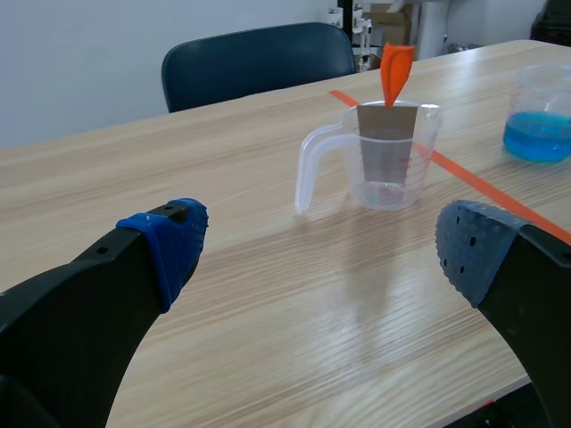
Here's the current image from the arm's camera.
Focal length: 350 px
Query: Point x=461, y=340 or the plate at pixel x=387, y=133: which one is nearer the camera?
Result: point x=461, y=340
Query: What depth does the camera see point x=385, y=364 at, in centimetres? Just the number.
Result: 23.5
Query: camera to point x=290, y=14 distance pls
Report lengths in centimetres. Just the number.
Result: 161.8
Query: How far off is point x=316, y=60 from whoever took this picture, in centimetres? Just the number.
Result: 80.6
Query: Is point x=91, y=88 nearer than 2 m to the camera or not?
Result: Yep
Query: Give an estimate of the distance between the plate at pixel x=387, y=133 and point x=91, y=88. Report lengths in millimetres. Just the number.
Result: 950
